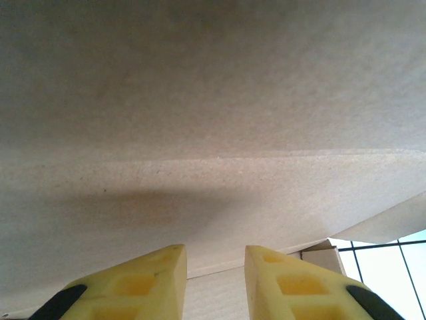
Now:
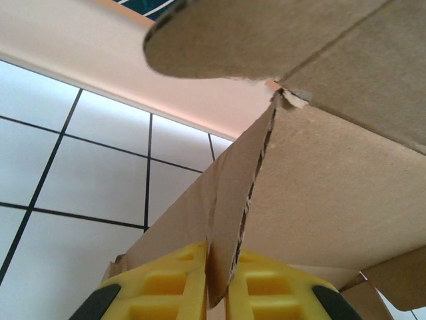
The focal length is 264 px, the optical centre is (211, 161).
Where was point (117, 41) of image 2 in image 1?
out of view
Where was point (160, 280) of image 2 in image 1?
on the gripper
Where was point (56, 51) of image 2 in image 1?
out of view
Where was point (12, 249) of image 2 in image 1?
out of view
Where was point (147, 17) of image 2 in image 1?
out of view
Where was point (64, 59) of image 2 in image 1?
out of view
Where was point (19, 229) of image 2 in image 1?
out of view
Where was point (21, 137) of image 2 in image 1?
out of view
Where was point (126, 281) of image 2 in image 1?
on the gripper
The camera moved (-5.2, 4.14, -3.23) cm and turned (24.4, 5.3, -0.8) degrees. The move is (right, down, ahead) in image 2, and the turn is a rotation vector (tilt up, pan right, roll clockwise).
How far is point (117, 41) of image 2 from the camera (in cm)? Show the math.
Same point in image 1: out of view, so can't triangulate
Depth ~ 36.1 cm
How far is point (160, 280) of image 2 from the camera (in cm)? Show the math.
Same point in image 1: it moves with the camera, so can't triangulate
Depth ~ 7.2 cm
